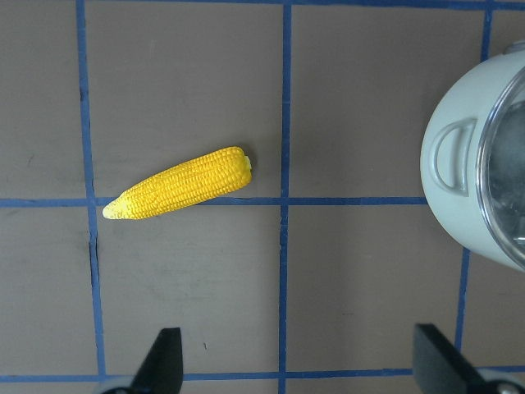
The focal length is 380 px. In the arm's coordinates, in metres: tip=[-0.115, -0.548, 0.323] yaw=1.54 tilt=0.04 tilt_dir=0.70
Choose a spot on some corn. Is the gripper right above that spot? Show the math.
Corn: at (219, 172)
Where the gripper would land: (267, 209)
Gap right in the image ≈ -0.055 m
Gap up in the image ≈ 0.049 m
Image right, in the arm's axes = (cos(yaw), sin(yaw)) = (cos(1.54), sin(1.54)) = (0.031, 1.000)
Image up, in the arm's axes = (-sin(yaw), cos(yaw)) = (-1.000, 0.031)
Move = gap right * image right + gap up * image up = -0.055 * (0.031, 1.000) + 0.049 * (-1.000, 0.031) = (-0.051, -0.053) m
New position = tip + move = (-0.115, -0.548) + (-0.051, -0.053) = (-0.166, -0.601) m
Length of the move = sqrt((-0.051)^2 + (-0.053)^2) = 0.074 m
Lined up (within 0.02 m)? 0.074 >= 0.02, so no
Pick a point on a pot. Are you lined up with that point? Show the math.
Pot: at (472, 149)
Where the gripper would land: (267, 209)
Gap right in the image ≈ 0.183 m
Gap up in the image ≈ 0.074 m
Image right, in the arm's axes = (cos(yaw), sin(yaw)) = (cos(1.54), sin(1.54)) = (0.031, 1.000)
Image up, in the arm's axes = (-sin(yaw), cos(yaw)) = (-1.000, 0.031)
Move = gap right * image right + gap up * image up = 0.183 * (0.031, 1.000) + 0.074 * (-1.000, 0.031) = (-0.068, 0.185) m
New position = tip + move = (-0.115, -0.548) + (-0.068, 0.185) = (-0.183, -0.363) m
Length of the move = sqrt((-0.068)^2 + 0.185^2) = 0.197 m
Lined up (within 0.02 m)? 0.197 >= 0.02, so no
